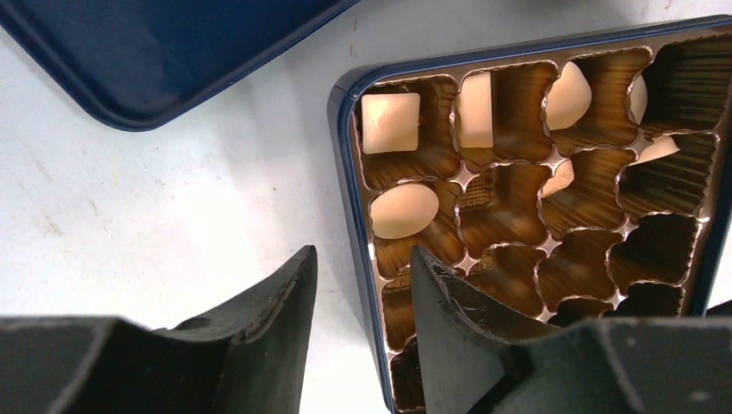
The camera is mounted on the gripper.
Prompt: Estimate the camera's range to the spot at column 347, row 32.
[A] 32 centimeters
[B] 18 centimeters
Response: [B] 18 centimeters

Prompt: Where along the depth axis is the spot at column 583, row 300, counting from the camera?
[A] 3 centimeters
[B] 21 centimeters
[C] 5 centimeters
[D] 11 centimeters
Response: [B] 21 centimeters

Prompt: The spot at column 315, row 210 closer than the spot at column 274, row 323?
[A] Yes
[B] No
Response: [B] No

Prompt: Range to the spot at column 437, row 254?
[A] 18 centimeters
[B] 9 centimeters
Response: [A] 18 centimeters

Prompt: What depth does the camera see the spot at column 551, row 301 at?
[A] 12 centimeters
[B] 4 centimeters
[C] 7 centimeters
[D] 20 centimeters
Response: [D] 20 centimeters

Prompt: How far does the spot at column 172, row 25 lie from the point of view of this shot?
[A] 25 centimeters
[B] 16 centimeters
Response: [B] 16 centimeters

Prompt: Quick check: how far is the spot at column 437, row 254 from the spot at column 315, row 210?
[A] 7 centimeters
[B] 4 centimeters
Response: [A] 7 centimeters

